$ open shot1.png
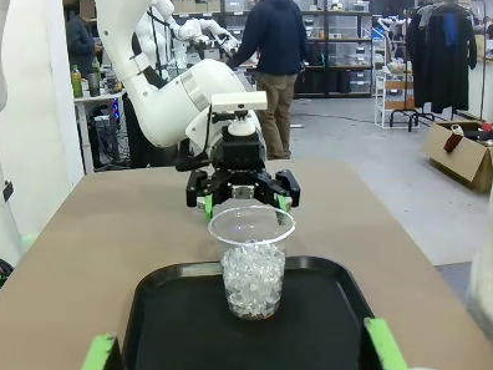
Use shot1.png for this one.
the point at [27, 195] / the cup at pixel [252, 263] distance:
5.7 feet
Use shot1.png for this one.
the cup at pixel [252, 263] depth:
1.5 feet
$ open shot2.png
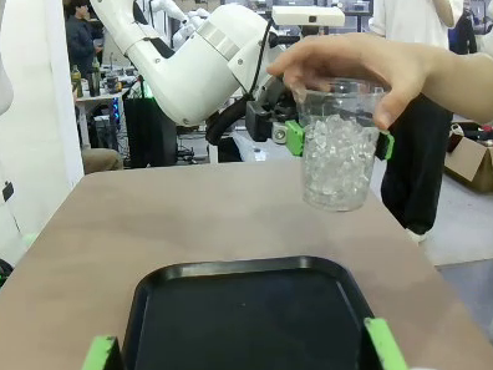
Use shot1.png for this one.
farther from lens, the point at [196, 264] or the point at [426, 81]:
the point at [426, 81]
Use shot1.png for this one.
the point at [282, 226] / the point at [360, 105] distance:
18.3 feet
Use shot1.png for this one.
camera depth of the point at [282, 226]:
1.5 feet
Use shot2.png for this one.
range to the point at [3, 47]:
5.4 feet
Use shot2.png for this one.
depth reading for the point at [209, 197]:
2.6 feet
